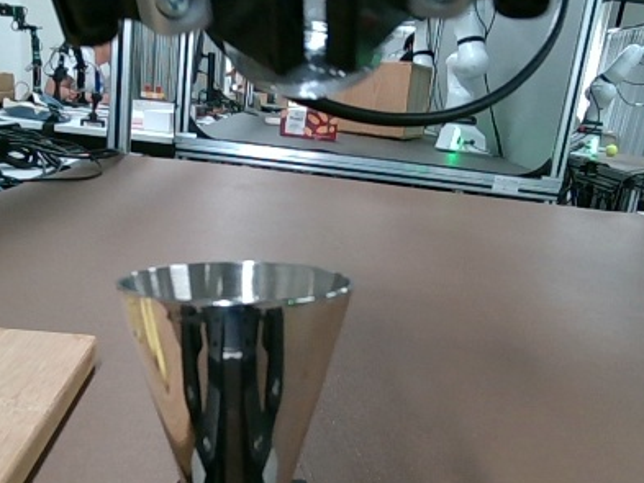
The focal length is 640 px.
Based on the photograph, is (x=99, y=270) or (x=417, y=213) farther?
(x=417, y=213)

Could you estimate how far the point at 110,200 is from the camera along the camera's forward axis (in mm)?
888

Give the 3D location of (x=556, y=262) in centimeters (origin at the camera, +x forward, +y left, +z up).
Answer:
(84.4, -30.3, -2.9)

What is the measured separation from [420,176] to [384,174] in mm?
116

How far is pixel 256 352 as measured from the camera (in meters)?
0.109

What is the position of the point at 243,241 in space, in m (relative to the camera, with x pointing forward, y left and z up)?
(0.743, 0.093, -0.001)

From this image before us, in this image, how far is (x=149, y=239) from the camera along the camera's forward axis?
27.44 inches

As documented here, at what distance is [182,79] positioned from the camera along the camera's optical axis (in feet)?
6.627

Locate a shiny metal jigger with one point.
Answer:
(230, 370)

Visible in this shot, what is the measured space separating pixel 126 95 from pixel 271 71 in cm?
123.5

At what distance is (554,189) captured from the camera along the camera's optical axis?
6.679 ft

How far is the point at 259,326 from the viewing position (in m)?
0.108

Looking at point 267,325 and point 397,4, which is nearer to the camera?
point 267,325

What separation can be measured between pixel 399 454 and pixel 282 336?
245 millimetres

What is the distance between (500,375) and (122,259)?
36.7 cm

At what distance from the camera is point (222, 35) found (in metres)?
0.197

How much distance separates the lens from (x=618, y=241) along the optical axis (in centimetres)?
105.6

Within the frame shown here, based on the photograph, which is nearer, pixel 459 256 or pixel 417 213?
pixel 459 256
